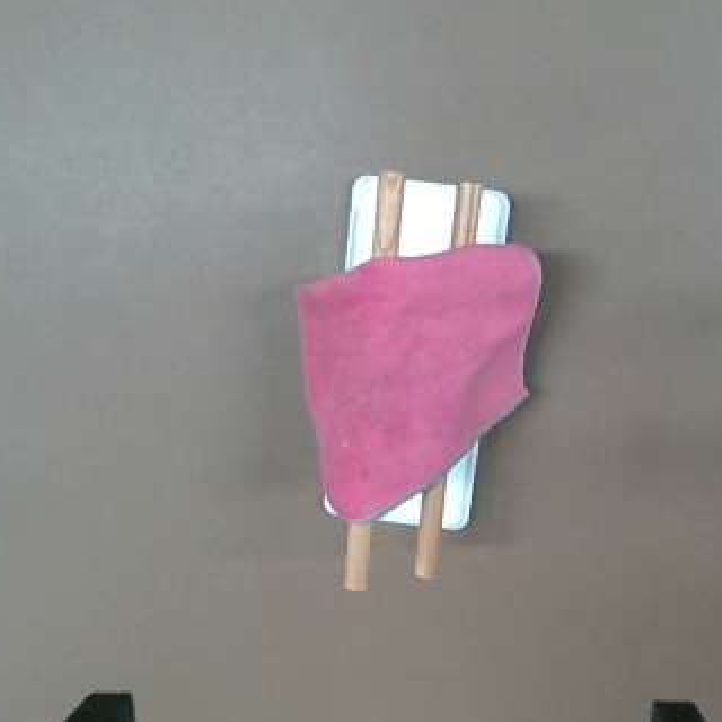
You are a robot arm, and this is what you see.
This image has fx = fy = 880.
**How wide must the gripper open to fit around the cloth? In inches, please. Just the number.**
5.3

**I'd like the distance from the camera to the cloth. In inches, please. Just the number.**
19.3

